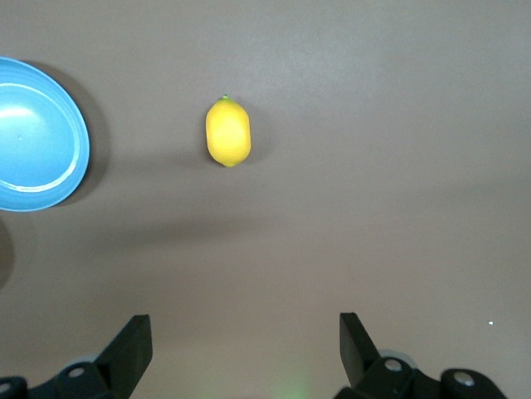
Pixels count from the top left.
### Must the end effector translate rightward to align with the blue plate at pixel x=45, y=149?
No

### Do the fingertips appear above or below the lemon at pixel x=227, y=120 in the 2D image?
Below

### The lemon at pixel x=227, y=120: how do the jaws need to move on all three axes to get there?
Left by 0.036 m, then up by 0.132 m, then forward by 0.252 m

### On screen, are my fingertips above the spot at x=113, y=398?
Yes

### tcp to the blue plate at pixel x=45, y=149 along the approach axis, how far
Around 0.287 m

